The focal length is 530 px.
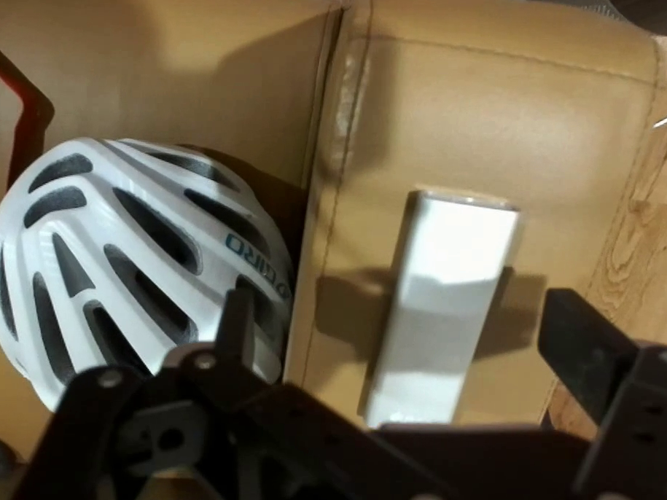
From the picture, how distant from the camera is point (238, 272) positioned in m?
0.343

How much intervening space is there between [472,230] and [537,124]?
0.038 meters

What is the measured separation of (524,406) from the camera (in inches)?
8.33

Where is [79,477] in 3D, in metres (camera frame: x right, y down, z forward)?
(-0.039, 0.035, 0.080)

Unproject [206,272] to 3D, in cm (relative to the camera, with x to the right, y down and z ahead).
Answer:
(-7.9, 1.4, 32.9)

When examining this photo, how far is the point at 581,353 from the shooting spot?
0.143 m

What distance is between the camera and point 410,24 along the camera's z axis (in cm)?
16.6

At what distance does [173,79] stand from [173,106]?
19 millimetres

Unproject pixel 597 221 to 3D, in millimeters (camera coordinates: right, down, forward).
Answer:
(87, -10, 184)

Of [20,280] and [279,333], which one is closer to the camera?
[20,280]

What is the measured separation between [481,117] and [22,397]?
506 millimetres

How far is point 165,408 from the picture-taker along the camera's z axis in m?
0.108

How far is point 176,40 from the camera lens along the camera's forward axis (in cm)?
38.3

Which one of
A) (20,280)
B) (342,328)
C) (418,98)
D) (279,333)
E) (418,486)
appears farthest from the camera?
(279,333)

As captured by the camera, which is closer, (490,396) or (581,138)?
(581,138)

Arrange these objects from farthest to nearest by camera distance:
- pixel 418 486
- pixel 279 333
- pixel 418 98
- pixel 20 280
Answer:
pixel 279 333, pixel 20 280, pixel 418 98, pixel 418 486

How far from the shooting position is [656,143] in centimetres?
94.0

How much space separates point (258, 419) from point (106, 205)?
0.252 m

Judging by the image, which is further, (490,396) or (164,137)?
(164,137)

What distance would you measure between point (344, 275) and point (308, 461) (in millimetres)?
111

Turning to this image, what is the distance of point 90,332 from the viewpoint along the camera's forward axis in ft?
1.034

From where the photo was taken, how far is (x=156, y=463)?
0.111 metres

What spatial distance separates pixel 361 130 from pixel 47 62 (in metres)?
0.317
